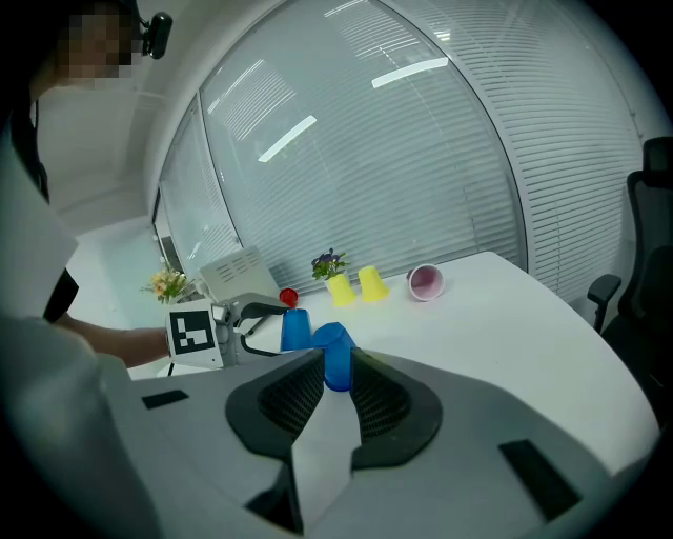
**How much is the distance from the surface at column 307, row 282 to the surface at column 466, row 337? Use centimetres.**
The distance separating the surface at column 307, row 282 and the surface at column 466, row 337 is roughly 58.1 cm.

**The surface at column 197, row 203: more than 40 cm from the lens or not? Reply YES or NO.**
YES

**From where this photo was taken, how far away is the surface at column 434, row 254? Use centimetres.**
In camera coordinates, the surface at column 434, row 254 has a depth of 44.6 cm.

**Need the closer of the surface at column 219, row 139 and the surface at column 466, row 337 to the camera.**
Of the surface at column 219, row 139 and the surface at column 466, row 337, the camera is closer to the surface at column 466, row 337.

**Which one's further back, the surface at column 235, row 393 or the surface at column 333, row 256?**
In this photo, of the surface at column 235, row 393 and the surface at column 333, row 256, the more distant one is the surface at column 333, row 256.

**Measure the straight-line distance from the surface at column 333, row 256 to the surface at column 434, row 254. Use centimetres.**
distance from the surface at column 333, row 256 to the surface at column 434, row 254 is roughly 31.6 cm

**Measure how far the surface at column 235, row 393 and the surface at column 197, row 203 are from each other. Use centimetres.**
In the real scene, the surface at column 235, row 393 and the surface at column 197, row 203 are separated by 124.6 cm, point to point.

